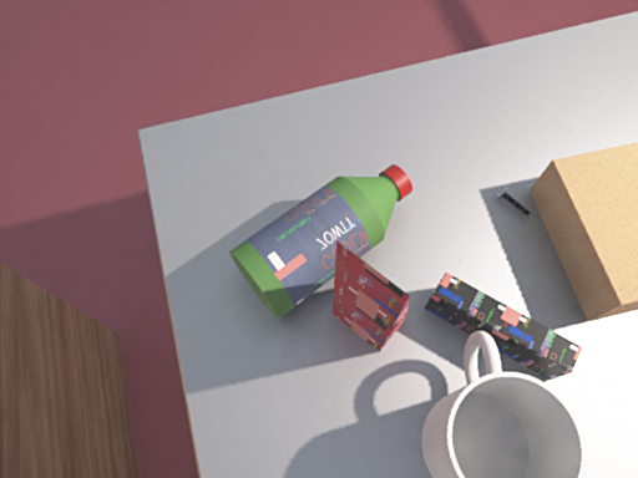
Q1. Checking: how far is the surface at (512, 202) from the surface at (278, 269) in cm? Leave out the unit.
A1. 23.1

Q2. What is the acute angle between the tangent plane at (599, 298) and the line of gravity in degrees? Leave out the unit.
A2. 0

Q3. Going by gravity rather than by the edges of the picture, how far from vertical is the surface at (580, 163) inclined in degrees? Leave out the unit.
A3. 90

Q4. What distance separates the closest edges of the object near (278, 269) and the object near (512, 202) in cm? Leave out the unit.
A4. 8.6

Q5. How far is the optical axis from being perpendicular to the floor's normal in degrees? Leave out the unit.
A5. 67

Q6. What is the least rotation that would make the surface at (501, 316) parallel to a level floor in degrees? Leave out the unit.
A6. 0

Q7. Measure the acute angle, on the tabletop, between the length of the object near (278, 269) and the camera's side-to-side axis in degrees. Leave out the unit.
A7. 38

